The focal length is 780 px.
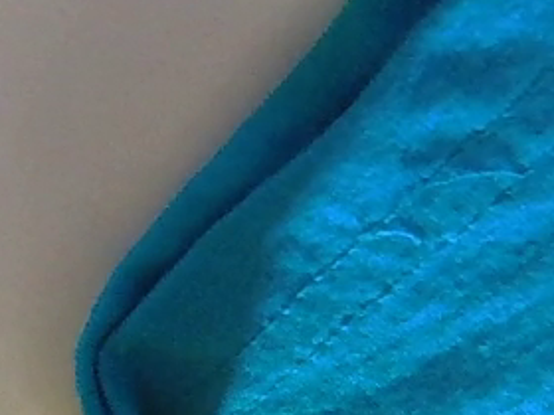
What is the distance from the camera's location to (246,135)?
0.231 feet

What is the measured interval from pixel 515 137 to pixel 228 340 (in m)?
0.035

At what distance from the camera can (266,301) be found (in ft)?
0.268

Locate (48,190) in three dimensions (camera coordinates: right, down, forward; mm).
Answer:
(-22, -2, 72)

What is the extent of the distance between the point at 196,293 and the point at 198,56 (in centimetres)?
2.6

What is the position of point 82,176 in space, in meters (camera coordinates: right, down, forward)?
(-0.018, -0.003, 0.071)

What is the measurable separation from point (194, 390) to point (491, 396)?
0.108ft

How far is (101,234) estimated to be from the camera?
0.244 feet

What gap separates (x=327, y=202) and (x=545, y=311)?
0.092 feet

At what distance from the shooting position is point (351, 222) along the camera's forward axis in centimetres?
7.8

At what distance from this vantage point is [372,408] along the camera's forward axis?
0.299 ft

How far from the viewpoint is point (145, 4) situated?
63 millimetres

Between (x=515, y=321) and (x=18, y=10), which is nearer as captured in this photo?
(x=18, y=10)

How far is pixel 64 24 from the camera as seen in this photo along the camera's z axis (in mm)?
63

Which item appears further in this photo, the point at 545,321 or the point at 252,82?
the point at 545,321

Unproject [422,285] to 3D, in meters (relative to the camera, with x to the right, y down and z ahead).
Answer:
(0.014, 0.008, 0.083)

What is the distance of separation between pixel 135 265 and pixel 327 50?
2.8 centimetres

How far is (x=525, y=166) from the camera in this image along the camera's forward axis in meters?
0.077

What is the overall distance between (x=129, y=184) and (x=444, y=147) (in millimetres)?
29

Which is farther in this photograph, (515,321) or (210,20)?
(515,321)

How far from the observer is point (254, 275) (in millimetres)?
80
